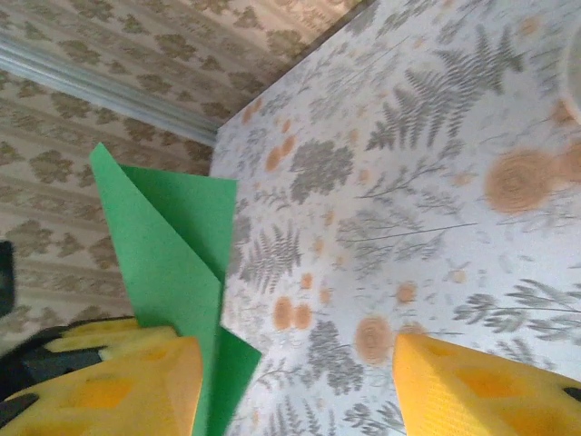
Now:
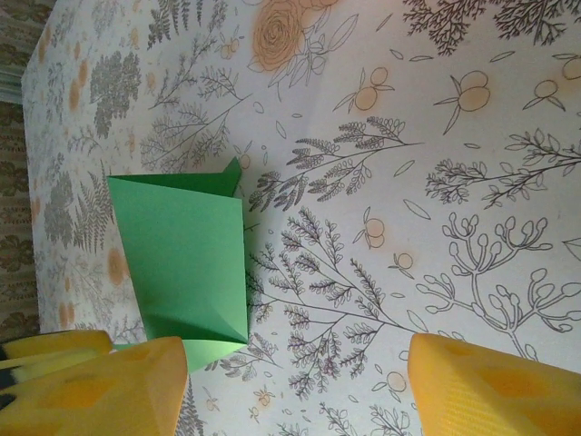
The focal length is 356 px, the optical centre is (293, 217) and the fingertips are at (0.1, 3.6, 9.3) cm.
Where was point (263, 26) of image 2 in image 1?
[502, 174]
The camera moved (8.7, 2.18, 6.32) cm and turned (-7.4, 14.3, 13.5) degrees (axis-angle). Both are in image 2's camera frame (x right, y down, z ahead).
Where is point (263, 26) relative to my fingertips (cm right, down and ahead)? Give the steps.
Match in image 1: (502, 174)
Lens distortion: small
Corrected for the turn = (502, 174) rotated by (7.4, -14.3, -13.5) degrees = (382, 99)
Parallax in x = 382 − 263 = 119 px
Pixels from centre = 382 − 293 = 89 px
Depth = (focal length × move right − pixels from centre × move ahead) / parallax = (356 × 8.7 − 89 × 6.32) / 119 = (3097.2 − 562.48) / 119 = 2534.72 / 119 = 21.3 cm
Right of the camera = (x − centre x) × depth / focal length = (263 − 293) × 21.3 / 356 = -1.8 cm
Down from the camera = (y − centre y) × depth / focal length = (26 − 217) × 21.3 / 356 = -11.4 cm
From the fingertips = (right, down, depth) − fingertips = (-1.8, -11.4, 21.3) − (0.1, 3.6, 9.3) = (-1.9, -15.0, 12.0) cm
Between the fingers? no
